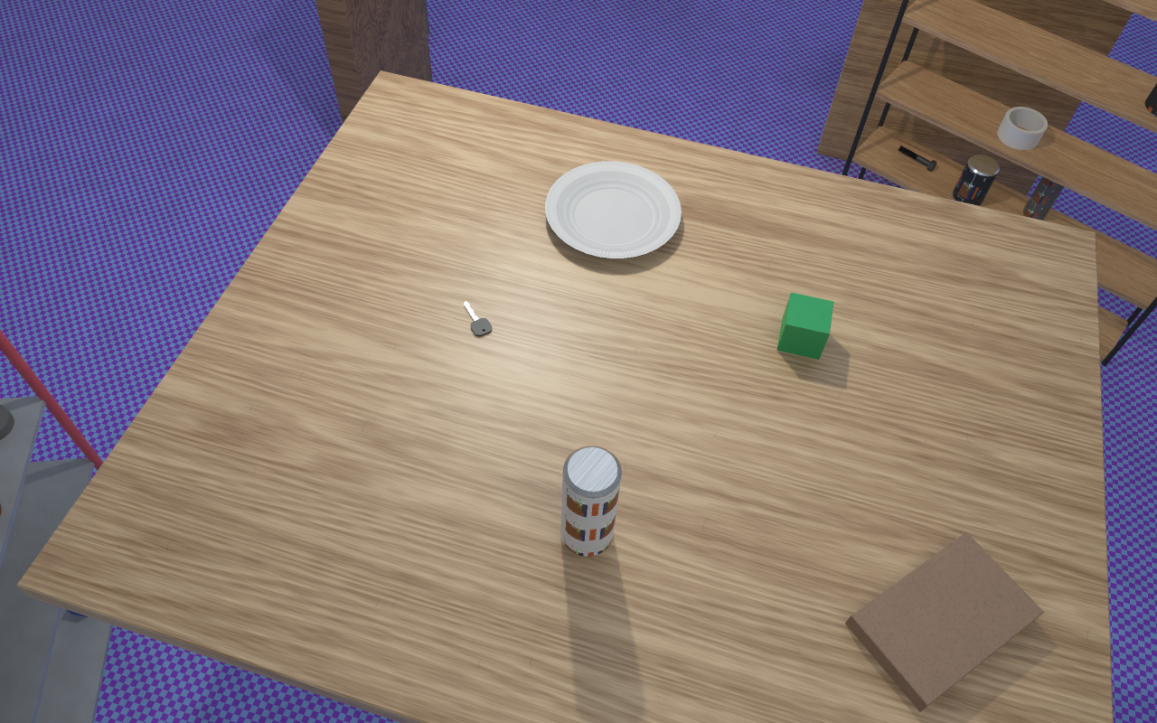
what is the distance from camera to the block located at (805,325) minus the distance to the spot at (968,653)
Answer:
18.6 centimetres.
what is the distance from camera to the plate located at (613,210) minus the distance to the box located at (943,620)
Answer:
33.0 centimetres.
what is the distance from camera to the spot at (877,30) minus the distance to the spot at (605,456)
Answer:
149.0 centimetres.
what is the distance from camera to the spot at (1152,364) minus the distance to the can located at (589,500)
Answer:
144.5 centimetres.
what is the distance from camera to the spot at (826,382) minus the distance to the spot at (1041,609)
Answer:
17.5 centimetres.
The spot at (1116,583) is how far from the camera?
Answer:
192.0 centimetres.
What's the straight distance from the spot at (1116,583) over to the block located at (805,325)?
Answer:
133.6 centimetres.
